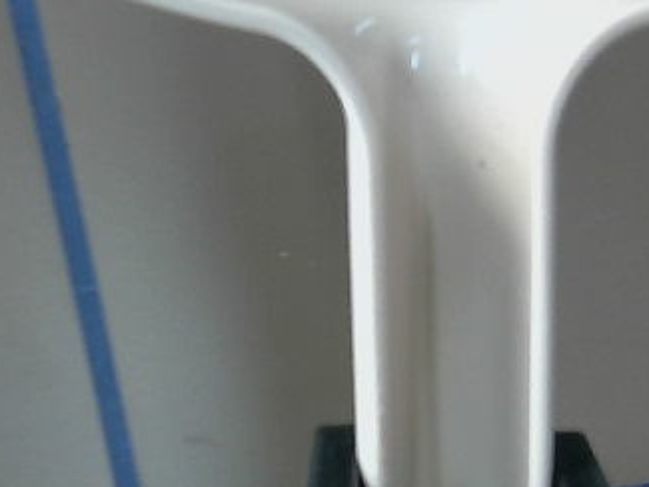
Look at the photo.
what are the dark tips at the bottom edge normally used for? gripping and holding things
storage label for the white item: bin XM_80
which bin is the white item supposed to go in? bin XM_80
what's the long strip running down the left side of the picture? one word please tape
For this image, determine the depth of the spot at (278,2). The spot at (278,2) sits 0.150m from the camera.
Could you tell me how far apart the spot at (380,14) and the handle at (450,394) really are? The distance separating the spot at (380,14) and the handle at (450,394) is roughly 0.062m.
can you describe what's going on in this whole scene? a glossy white piece with a long stem that flares out at the top fills the middle and right of the view. behind it is a plain grey surface with a blue line on the left. dark gripper tips show at the bottom on either side of the stem.
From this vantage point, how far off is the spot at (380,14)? The camera is separated from the spot at (380,14) by 0.149m.
